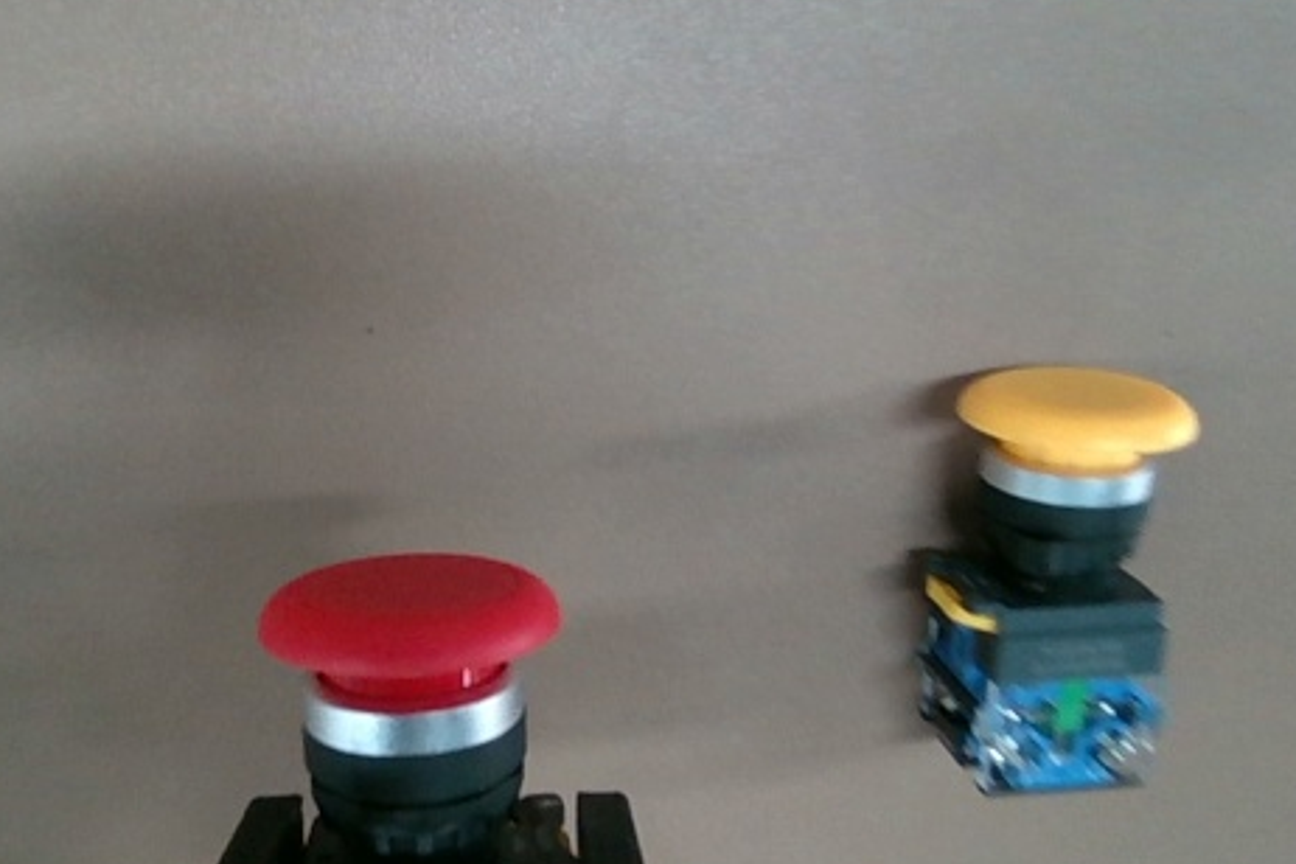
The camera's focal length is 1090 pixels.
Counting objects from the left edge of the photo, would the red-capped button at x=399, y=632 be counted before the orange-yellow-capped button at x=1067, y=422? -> yes
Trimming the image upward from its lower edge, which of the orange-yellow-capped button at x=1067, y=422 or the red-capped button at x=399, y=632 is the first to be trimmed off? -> the red-capped button
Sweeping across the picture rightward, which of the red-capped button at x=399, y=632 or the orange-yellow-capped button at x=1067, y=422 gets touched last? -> the orange-yellow-capped button
